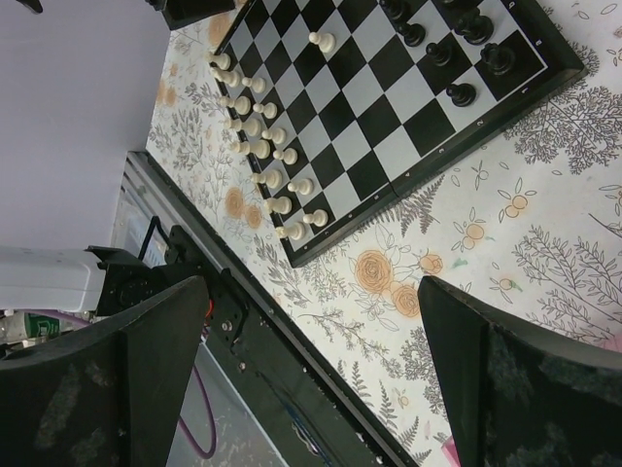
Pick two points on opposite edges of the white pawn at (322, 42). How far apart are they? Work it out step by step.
Actual size ~ 2.3 cm
Endpoints: (310, 42), (336, 43)
Size in pixels = sqrt((336 - 310)**2 + (43 - 42)**2) = 26 px
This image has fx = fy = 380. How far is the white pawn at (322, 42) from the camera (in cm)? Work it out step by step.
Depth = focal length * actual size / size in pixels = 380 * 2.3 / 26 = 33.6 cm
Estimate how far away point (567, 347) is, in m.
0.077
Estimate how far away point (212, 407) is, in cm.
54.8
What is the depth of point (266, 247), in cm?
44.3
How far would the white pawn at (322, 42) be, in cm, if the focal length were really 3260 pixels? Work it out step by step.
Depth = focal length * actual size / size in pixels = 3260 * 2.3 / 26 = 288.4 cm
